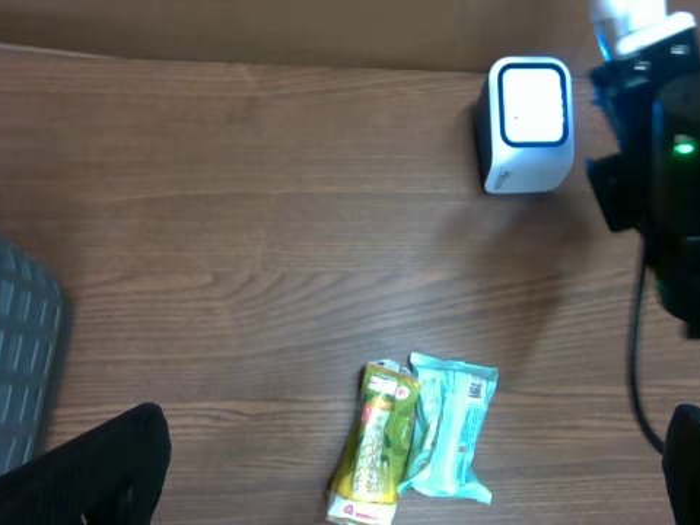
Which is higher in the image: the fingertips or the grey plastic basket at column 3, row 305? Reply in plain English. In the image, the grey plastic basket at column 3, row 305 appears higher than the fingertips.
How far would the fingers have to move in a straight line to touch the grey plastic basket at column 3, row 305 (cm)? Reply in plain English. Close to 36.7 centimeters.
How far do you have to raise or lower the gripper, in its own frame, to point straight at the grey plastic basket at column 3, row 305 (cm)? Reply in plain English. You'd move 9.8 centimeters down.
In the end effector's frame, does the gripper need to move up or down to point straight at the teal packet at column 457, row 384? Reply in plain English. Go down.
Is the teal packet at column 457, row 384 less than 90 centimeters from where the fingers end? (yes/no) Yes
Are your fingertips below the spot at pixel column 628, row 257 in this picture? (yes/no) Yes.
